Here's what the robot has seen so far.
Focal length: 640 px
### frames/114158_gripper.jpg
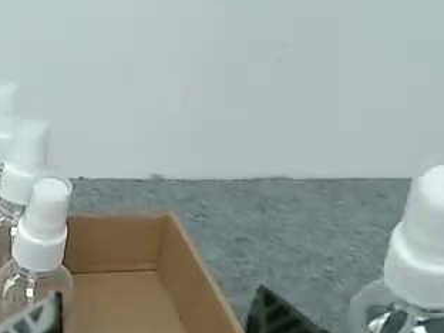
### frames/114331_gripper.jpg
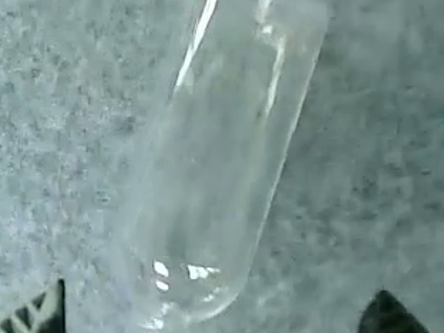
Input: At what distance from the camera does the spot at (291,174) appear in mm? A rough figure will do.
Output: 221 mm, roughly.
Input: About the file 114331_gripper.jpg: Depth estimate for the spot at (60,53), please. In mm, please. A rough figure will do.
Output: Maybe 230 mm.
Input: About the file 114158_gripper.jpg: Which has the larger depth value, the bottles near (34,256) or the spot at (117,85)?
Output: The spot at (117,85) is the more distant one.
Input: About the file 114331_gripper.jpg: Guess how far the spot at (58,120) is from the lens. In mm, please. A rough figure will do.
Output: About 231 mm from the camera.
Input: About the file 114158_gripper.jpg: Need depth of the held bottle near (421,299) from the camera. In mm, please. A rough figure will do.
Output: Looks like 216 mm.
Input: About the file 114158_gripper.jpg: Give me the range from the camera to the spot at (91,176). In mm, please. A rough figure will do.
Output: It's roughly 612 mm from the lens.
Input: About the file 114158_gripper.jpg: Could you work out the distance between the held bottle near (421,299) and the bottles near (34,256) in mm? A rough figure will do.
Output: I'd say 170 mm.
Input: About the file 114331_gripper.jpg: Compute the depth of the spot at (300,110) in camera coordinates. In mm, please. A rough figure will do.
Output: Roughly 222 mm from the viewpoint.
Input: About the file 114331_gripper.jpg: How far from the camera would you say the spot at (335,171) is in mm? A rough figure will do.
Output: It's about 219 mm away.
